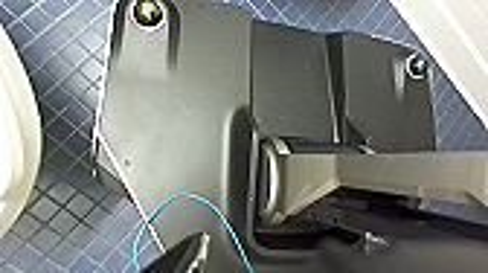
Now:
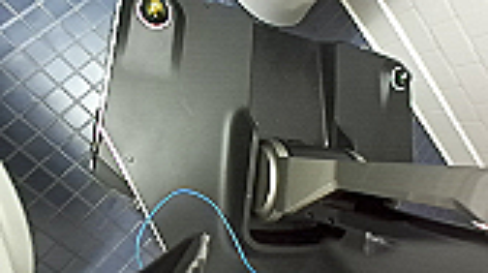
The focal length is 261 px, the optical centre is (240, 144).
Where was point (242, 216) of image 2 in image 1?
[245, 220]
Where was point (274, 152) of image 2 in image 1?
[274, 149]
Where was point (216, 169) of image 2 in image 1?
[216, 171]
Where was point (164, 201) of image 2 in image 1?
[163, 205]
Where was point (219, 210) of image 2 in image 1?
[220, 213]
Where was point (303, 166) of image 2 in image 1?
[303, 163]
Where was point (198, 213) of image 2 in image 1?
[199, 217]
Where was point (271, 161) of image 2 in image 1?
[271, 159]
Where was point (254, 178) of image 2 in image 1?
[256, 179]
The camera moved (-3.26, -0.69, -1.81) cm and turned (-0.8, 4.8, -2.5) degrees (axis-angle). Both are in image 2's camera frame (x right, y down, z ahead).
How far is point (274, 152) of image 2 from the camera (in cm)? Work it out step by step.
Same point in image 1: (274, 149)
Lens distortion: small
Without the rotation = (274, 149) rotated by (0.8, -4.8, 2.5) degrees = (252, 146)
Shift in x = 252 − 274 = -22 px
Pixels from centre = 252 − 240 = 12 px
Depth = (focal length × move right − pixels from centre × move ahead) ÷ shift = (261 × (-3.26) − 12 × (-1.81)) ÷ (-22) = (-850.86 − (-21.72)) ÷ (-22) = -829.14 ÷ (-22) = 37.7 cm
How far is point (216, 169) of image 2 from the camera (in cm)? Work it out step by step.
Same point in image 1: (216, 171)
Lens distortion: small
Without the rotation = (216, 171) rotated by (0.8, -4.8, 2.5) degrees = (193, 166)
Shift in x = 193 − 216 = -23 px
Pixels from centre = 193 − 240 = -47 px
Depth = (focal length × move right − pixels from centre × move ahead) ÷ shift = (261 × (-3.26) − (-47) × (-1.81)) ÷ (-23) = (-850.86 − 85.07) ÷ (-23) = -935.93 ÷ (-23) = 40.7 cm
